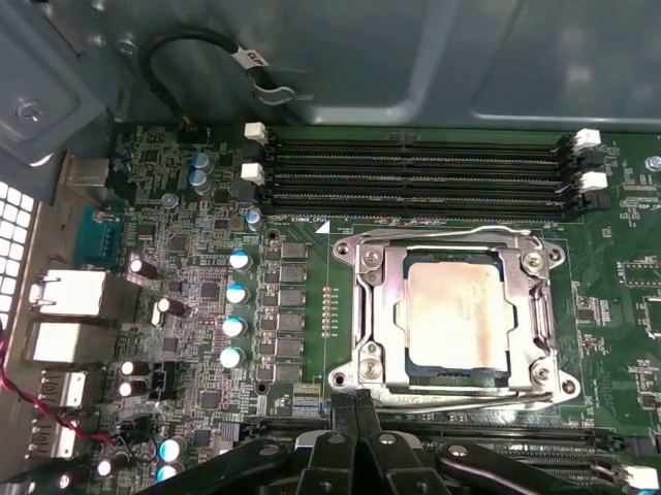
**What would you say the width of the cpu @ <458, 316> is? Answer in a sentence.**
The width of the cpu @ <458, 316> is 0.045 m.

